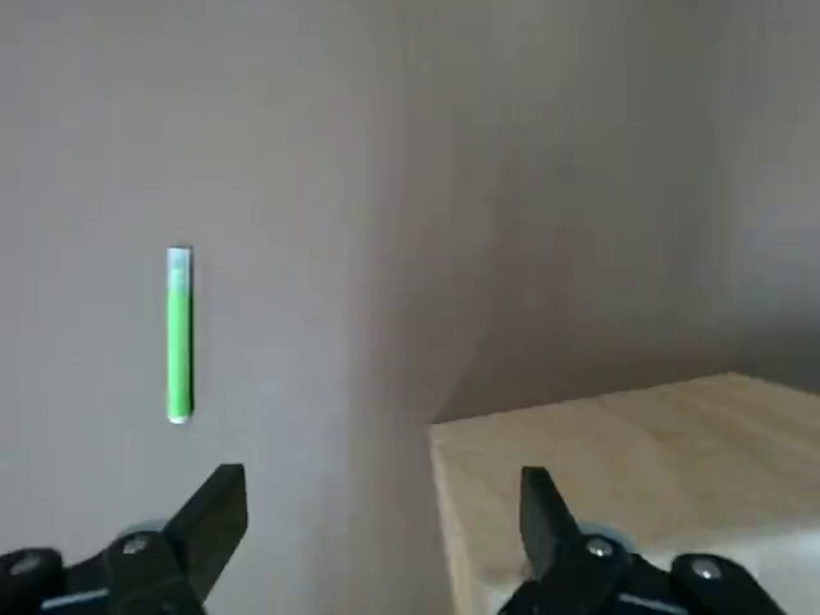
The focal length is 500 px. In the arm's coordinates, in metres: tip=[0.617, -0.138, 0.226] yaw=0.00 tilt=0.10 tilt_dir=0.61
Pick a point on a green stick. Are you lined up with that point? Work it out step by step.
Green stick: at (180, 335)
Where the gripper would land: (383, 361)
Gap right in the picture ≈ -0.150 m
Gap up in the picture ≈ 0.022 m
Picture right, in the arm's axes = (cos(yaw), sin(yaw)) = (cos(0.00), sin(0.00)) = (1.000, 0.000)
Picture up, in the arm's axes = (-sin(yaw), cos(yaw)) = (0.000, 1.000)
Move = gap right * picture right + gap up * picture up = -0.150 * (1.000, 0.000) + 0.022 * (0.000, 1.000) = (-0.150, 0.022) m
Target = tip + move = (0.617, -0.138) + (-0.150, 0.022) = (0.467, -0.116) m
Length of the move = sqrt((-0.150)^2 + 0.022^2) = 0.152 m
Lined up (within 0.02 m)? 0.152 >= 0.02, so no
